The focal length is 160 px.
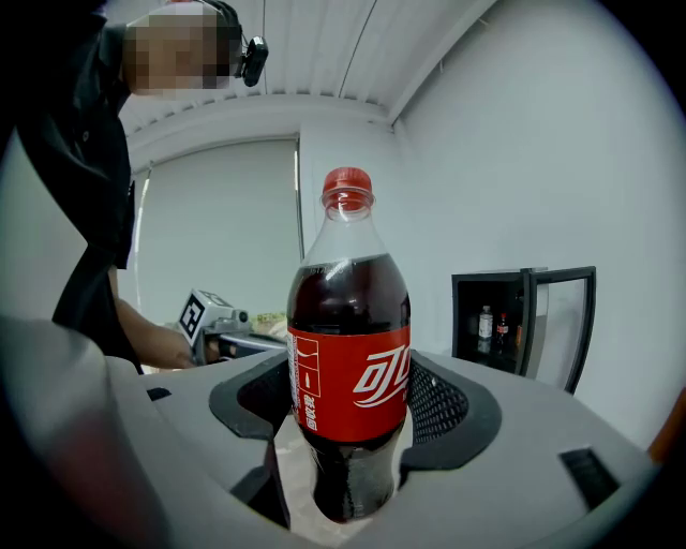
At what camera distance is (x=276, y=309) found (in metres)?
1.238

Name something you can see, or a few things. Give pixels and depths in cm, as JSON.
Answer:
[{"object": "cola bottle", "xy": [348, 387], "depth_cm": 6.1}]

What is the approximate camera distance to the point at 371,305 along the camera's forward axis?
0.067 m

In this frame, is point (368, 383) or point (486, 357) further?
point (486, 357)

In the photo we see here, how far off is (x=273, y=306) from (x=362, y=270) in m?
1.336

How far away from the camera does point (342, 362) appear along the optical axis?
0.061 m

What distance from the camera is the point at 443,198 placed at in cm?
108.9

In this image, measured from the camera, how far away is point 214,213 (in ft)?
3.800

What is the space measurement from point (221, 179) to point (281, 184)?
0.609 m

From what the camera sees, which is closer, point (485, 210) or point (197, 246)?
point (485, 210)

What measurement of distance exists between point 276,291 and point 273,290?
0.020 meters

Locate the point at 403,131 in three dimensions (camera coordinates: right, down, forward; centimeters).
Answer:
(59.9, -147.7, 132.5)

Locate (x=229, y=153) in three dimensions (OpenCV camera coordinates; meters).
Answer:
(-1.163, -1.185, 1.195)

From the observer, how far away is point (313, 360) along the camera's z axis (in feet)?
0.208

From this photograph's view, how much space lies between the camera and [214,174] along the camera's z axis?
116.0 cm

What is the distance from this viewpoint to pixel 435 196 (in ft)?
3.770

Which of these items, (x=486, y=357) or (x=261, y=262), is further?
(x=261, y=262)

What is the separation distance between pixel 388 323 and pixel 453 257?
1265 millimetres
